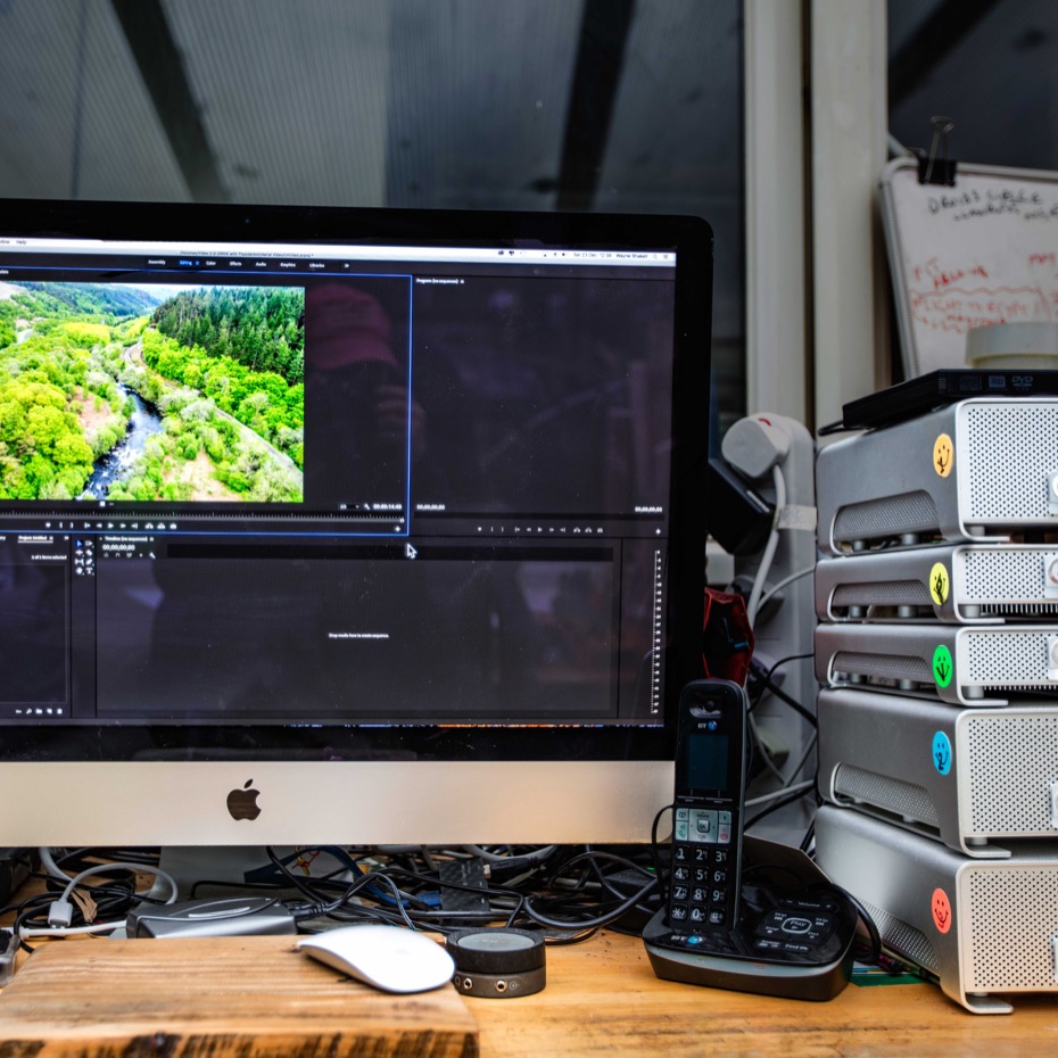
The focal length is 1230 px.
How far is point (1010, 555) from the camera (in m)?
0.765
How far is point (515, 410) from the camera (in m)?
0.870
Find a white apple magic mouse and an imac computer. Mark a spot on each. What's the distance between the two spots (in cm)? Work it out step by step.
White apple magic mouse: pixel (382, 957), depth ≈ 73.2 cm
Imac computer: pixel (226, 522), depth ≈ 85.3 cm
Gap in the image plane ≈ 28.3 cm
Depth gap = 85.3 − 73.2 = 12.1 cm
Total distance = √(gap in the image plane² + depth gap²) = √(28.3² + 12.1²) = 30.8 cm
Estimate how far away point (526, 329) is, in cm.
87.3
